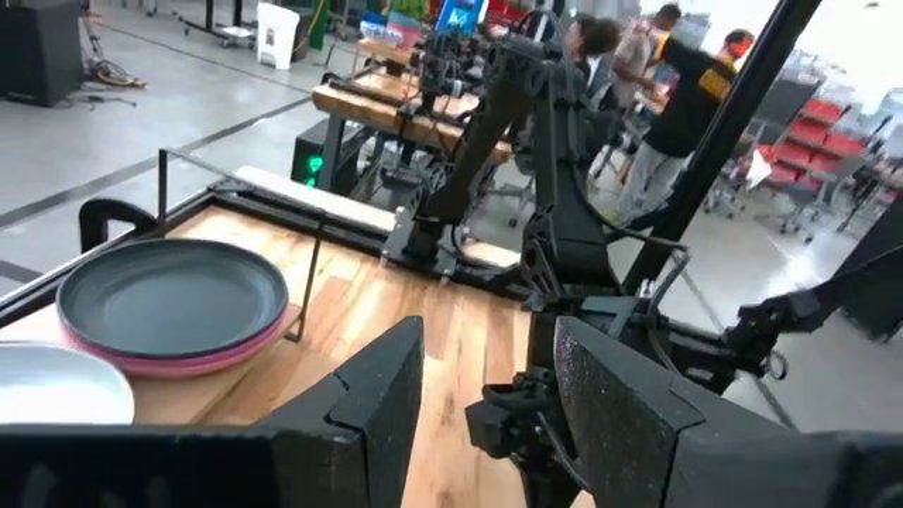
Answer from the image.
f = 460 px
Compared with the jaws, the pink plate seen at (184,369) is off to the left.
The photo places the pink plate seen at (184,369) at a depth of 39.4 cm.
